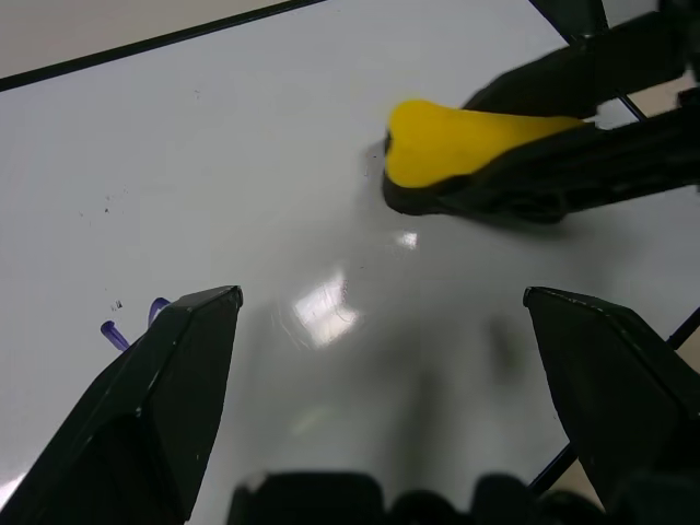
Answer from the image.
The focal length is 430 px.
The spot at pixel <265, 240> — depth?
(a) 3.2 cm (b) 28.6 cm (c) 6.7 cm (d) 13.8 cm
d
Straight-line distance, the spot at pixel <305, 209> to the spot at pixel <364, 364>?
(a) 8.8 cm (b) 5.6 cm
b
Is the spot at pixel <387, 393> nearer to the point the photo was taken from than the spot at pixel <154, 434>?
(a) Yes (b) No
b
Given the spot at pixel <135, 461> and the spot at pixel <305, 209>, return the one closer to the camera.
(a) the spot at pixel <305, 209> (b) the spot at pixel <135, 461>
b
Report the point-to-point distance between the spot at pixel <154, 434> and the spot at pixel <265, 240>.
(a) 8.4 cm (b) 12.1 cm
a
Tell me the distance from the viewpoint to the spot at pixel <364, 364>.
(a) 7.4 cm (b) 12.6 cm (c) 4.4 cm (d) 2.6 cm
b
